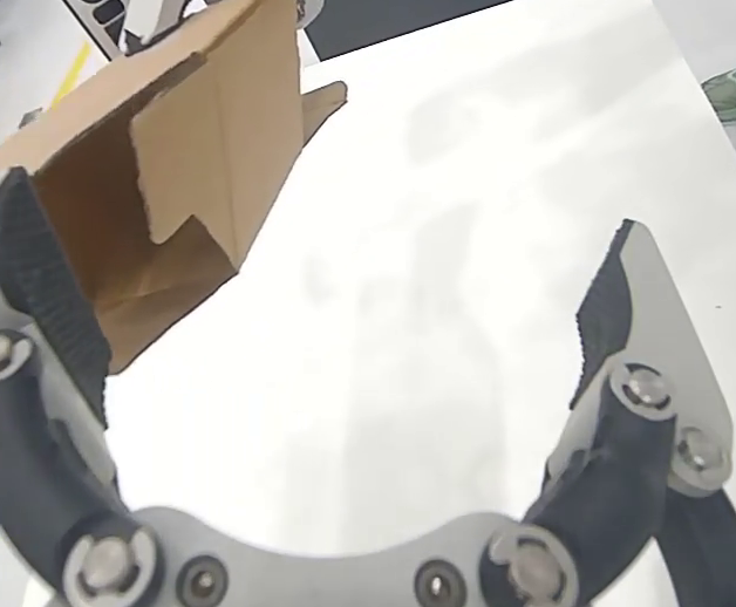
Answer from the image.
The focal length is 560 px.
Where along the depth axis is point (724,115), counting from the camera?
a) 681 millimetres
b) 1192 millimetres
b
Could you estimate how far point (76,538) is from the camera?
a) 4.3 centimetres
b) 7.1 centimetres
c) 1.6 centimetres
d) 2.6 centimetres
b
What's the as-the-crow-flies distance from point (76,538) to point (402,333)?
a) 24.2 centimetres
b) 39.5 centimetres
b
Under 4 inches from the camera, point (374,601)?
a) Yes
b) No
a
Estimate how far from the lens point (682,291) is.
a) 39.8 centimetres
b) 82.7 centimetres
a
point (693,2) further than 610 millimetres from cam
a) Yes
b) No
a
